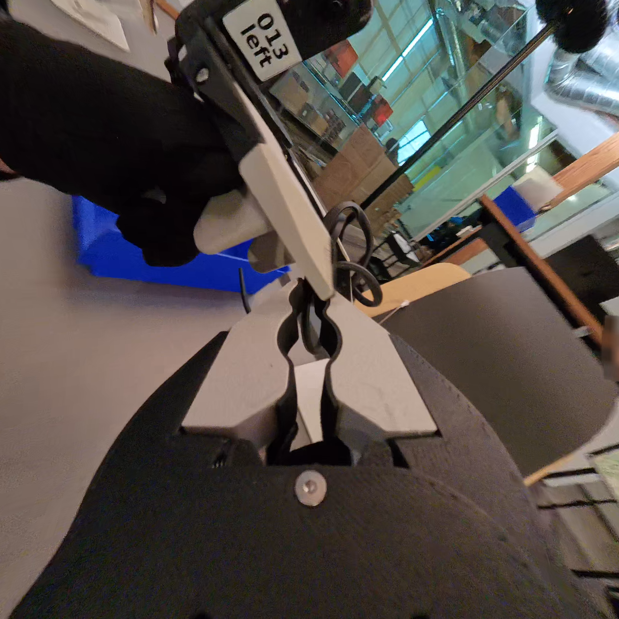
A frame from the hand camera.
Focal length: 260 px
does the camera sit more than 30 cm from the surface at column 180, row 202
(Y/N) N.
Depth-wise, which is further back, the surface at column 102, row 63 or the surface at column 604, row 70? The surface at column 604, row 70.
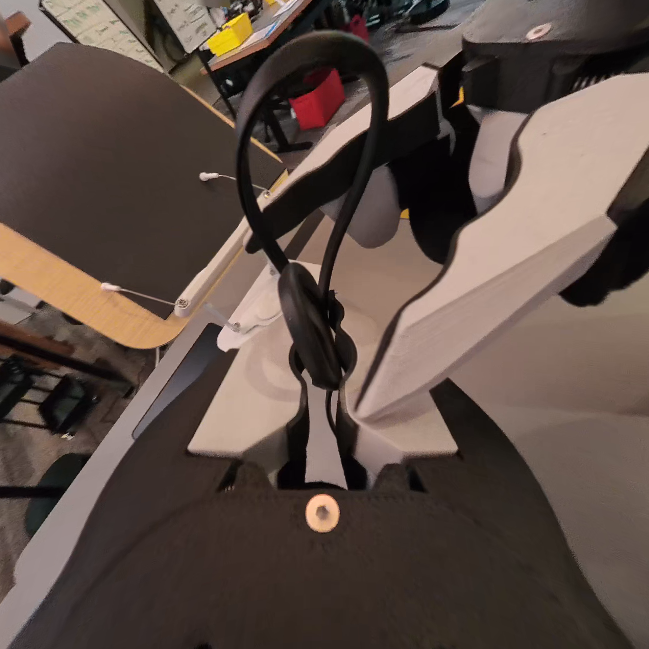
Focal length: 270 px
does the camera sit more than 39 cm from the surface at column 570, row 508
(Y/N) N.
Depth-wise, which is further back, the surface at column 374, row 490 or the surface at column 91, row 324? The surface at column 91, row 324.
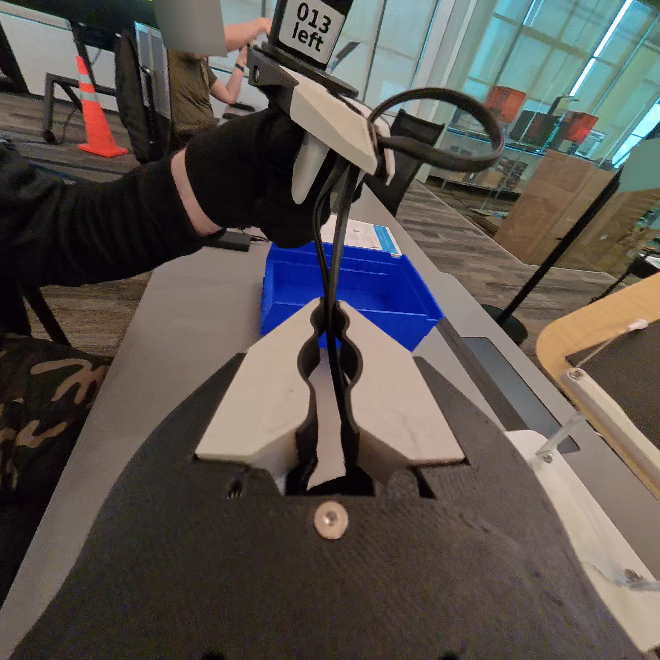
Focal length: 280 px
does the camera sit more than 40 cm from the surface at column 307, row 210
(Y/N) N.
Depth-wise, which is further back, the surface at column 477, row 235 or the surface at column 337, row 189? The surface at column 477, row 235.
